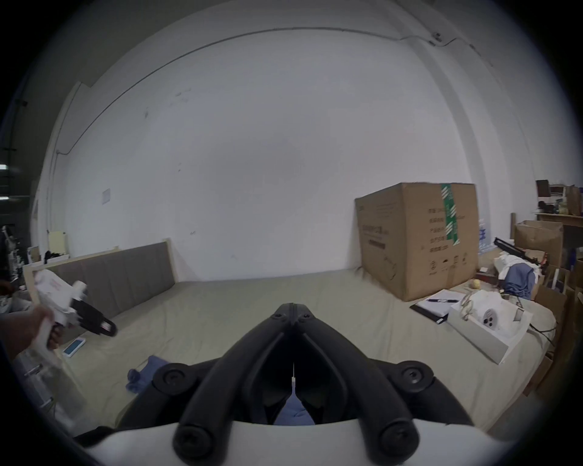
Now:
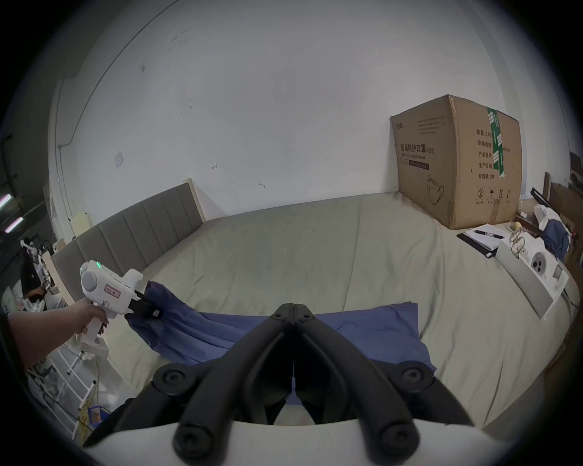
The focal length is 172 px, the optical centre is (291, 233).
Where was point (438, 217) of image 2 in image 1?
[393, 291]
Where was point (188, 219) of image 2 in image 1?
[162, 277]
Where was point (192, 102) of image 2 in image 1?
[182, 164]
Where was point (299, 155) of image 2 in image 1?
[271, 233]
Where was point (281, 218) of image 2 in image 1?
[249, 291]
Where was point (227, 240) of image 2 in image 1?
[198, 307]
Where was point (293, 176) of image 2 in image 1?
[263, 251]
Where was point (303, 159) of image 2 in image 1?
[273, 237]
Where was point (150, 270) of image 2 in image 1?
[122, 318]
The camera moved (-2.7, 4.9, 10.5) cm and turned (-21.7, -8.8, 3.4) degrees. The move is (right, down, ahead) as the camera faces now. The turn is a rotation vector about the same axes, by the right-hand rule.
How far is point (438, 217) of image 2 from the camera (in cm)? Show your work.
Same point in image 1: (393, 291)
Lens distortion: too large to triangulate
Estimated depth: about 55.7 cm
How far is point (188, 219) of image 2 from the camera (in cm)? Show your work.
Same point in image 1: (162, 277)
Lens distortion: too large to triangulate
Estimated depth: about 115.0 cm
